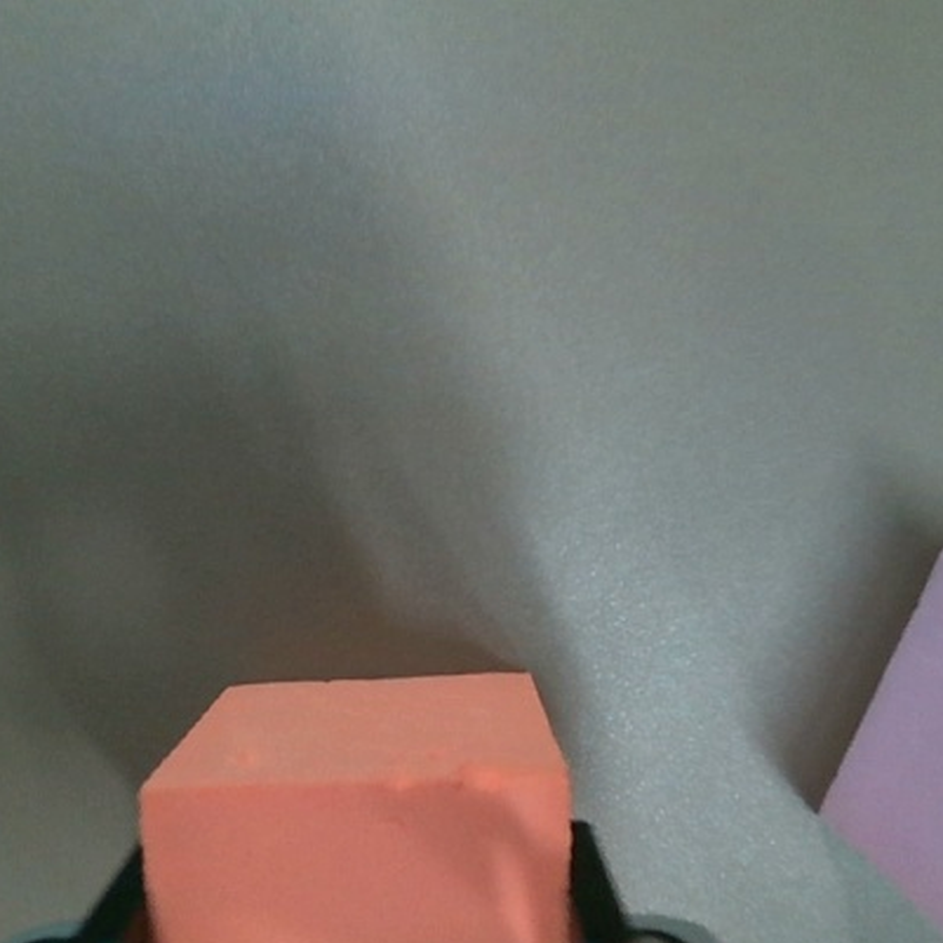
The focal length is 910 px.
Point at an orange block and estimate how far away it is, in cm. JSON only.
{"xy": [360, 840], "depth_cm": 12.1}
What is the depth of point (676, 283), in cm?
18.0
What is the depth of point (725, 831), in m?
0.186
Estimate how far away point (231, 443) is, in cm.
18.1
